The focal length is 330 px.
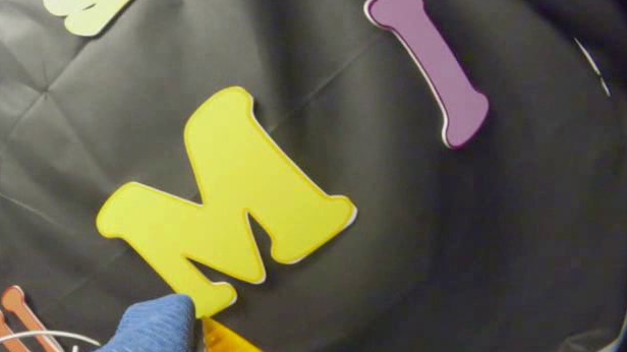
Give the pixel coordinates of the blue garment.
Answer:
(145, 337)

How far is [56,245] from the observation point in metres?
0.450

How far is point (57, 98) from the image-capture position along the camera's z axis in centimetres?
45.3

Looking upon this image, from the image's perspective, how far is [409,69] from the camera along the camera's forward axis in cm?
47.9

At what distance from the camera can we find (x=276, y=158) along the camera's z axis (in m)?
0.461

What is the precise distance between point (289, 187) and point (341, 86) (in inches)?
7.26

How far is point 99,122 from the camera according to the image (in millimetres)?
458

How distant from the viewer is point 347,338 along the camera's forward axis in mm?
492

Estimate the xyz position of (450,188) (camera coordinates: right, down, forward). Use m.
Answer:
(0.225, 0.019, 0.493)

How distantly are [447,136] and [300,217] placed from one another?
0.897 feet

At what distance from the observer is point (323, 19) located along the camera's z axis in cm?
47.0

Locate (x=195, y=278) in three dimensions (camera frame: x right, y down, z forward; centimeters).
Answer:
(-17.6, 18.4, 46.5)

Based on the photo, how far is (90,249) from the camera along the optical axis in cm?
45.6

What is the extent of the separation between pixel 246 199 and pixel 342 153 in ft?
0.519

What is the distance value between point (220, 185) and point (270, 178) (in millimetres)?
74
